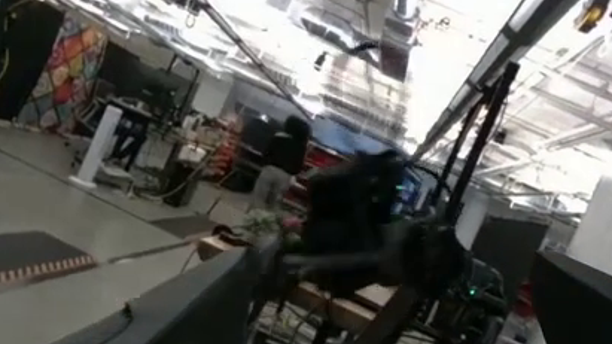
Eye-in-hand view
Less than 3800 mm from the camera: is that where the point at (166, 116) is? nope
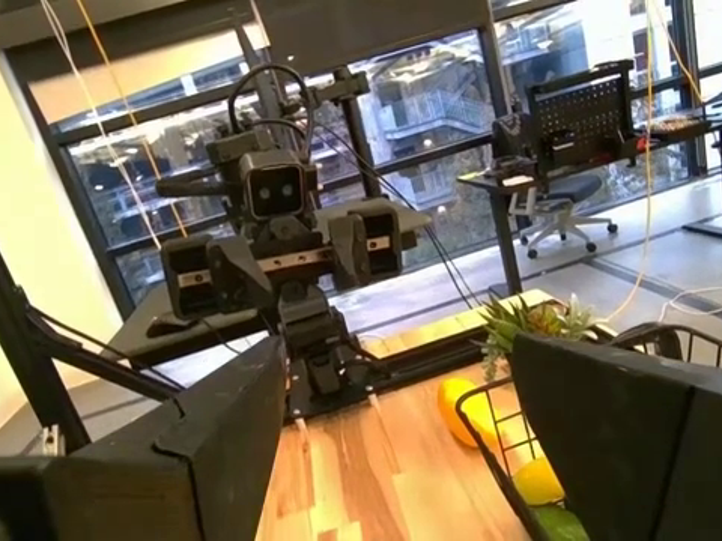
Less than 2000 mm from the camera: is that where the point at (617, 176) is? nope
